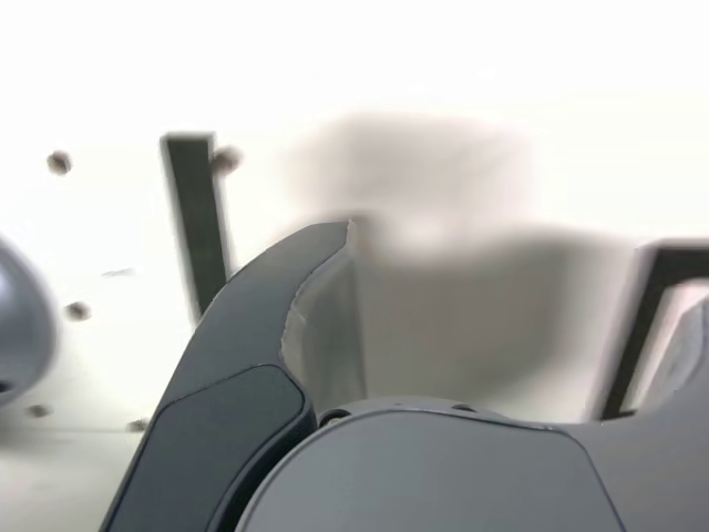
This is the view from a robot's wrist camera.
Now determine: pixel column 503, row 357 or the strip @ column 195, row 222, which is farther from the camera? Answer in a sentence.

I'd go with pixel column 503, row 357.

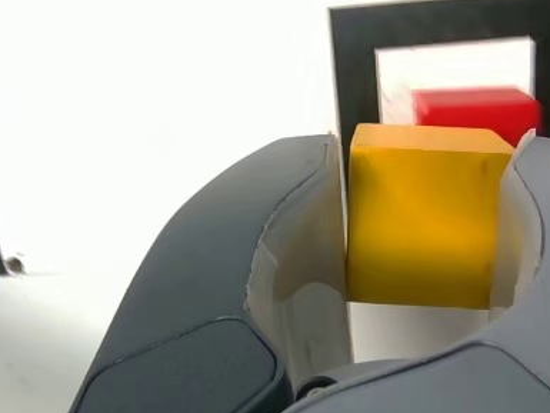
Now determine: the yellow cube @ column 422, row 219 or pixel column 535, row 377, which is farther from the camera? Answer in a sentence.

I'd go with the yellow cube @ column 422, row 219.

